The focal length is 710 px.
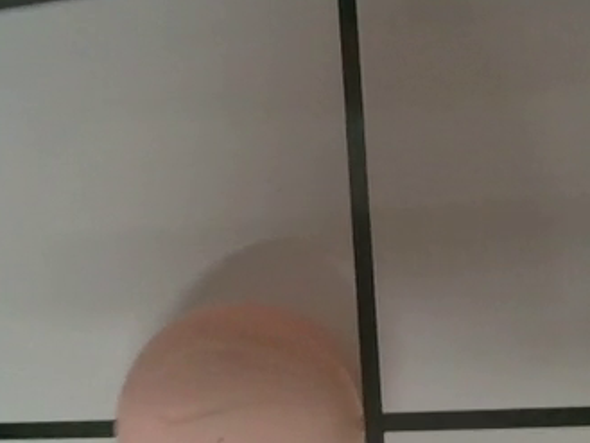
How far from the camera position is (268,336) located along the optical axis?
13.3cm

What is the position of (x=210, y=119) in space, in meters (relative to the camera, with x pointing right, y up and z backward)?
(-0.018, 0.022, -0.158)

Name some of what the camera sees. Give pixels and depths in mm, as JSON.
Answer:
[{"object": "pale pink charging case", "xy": [241, 427], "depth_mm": 129}]

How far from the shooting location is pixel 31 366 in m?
0.164

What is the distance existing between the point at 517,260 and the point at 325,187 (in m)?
0.042

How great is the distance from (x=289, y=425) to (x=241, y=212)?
4.9 centimetres

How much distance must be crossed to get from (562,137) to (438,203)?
0.091ft

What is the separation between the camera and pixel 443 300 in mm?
142

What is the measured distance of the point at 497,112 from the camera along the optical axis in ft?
0.469

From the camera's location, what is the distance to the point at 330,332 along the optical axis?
0.480ft

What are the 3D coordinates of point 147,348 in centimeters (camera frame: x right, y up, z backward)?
(-2.9, -2.6, -14.2)

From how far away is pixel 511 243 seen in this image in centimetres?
14.0

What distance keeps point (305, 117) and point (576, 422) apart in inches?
3.28

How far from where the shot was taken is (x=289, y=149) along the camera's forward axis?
153 mm

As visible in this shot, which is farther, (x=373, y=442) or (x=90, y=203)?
(x=90, y=203)

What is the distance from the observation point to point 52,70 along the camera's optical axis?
169 millimetres

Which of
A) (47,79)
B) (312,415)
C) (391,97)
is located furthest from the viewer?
(47,79)

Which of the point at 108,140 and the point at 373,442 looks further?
the point at 108,140
